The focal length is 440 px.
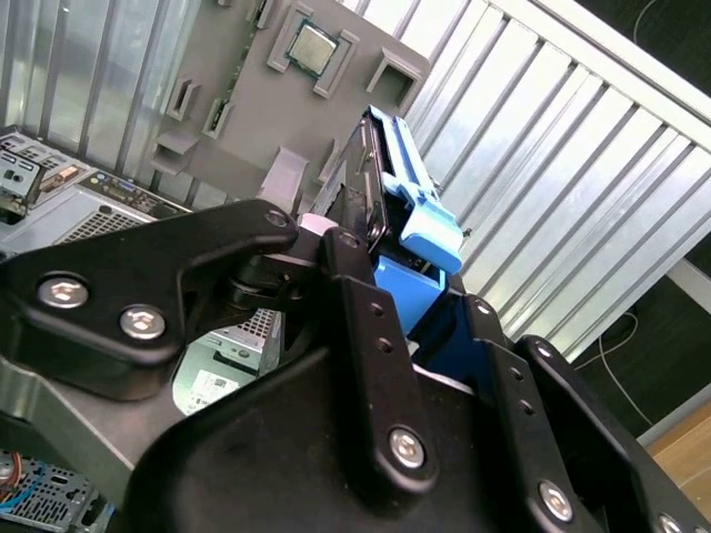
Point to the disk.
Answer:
(378,194)

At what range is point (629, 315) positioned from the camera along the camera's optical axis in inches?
63.71

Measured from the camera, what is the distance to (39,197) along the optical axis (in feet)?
1.261

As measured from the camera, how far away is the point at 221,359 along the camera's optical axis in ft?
1.247

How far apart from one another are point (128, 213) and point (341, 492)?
0.436 meters

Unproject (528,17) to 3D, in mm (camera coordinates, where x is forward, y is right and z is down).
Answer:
(396, 158, -225)

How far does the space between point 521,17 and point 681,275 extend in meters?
0.898

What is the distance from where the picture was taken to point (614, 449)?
0.092 metres

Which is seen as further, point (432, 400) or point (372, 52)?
point (372, 52)

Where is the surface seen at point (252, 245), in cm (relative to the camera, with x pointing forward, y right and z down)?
(9.8, -2.3, -0.4)

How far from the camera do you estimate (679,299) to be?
1587mm

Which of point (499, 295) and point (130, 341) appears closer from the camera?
point (130, 341)

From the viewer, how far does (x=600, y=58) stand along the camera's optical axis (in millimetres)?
412

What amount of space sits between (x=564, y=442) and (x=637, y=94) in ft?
1.474

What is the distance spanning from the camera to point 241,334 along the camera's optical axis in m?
0.378

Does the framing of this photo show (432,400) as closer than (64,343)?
No

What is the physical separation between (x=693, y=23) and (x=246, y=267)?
1503mm

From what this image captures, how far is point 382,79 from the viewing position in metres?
0.414
